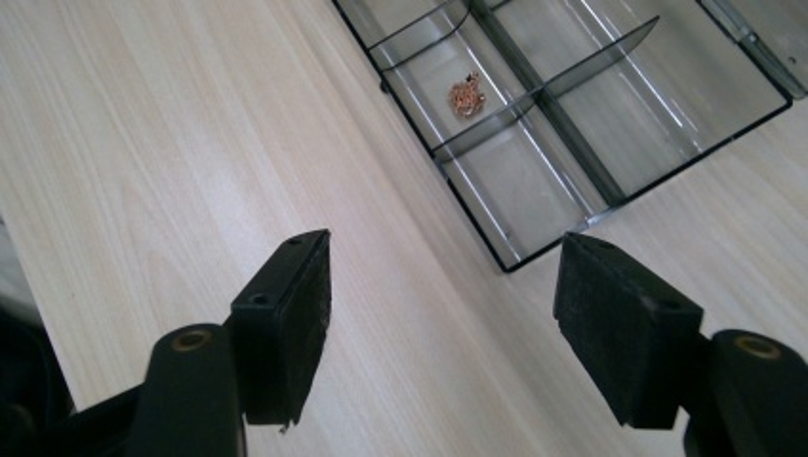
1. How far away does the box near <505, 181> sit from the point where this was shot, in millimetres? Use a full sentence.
The range from the camera to the box near <505, 181> is 201 mm.
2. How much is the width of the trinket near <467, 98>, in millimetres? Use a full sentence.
Measured across, the trinket near <467, 98> comes to 16 mm.
